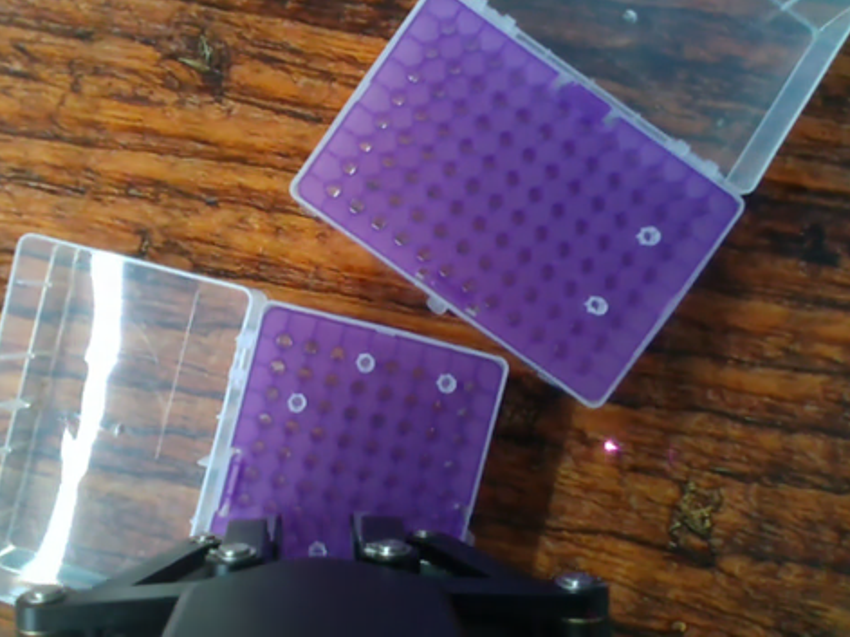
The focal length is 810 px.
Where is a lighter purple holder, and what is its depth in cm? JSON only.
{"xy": [493, 175], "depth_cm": 25.9}
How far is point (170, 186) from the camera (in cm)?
30.2
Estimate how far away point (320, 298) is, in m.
0.304
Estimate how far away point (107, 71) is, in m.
0.301
